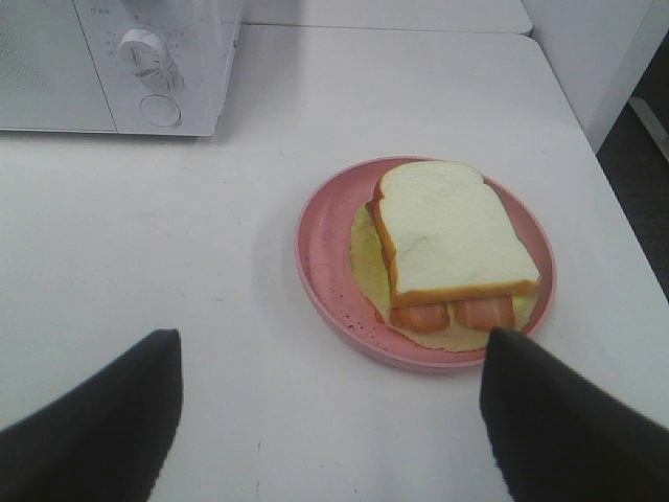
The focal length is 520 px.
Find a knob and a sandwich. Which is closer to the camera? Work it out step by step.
Knob: pixel (142, 51), depth ≈ 42.5 cm
Sandwich: pixel (442, 266), depth ≈ 37.9 cm
Comparison: 37.9 < 42.5
Closer to the camera: sandwich
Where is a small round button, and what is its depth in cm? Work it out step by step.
Position in the image: (159, 110)
Edges: (141, 110), (180, 110)
Size in the image = 180 - 141 = 39 px
Real size ≈ 3.5 cm
Distance = focal length × real size / size in the image = 520 × 3.5 / 39 = 46.7 cm
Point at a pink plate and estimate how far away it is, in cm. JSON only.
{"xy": [326, 219], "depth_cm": 45.5}
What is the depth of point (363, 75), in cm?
62.2
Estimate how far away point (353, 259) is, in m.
0.424
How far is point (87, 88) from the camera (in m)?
0.471
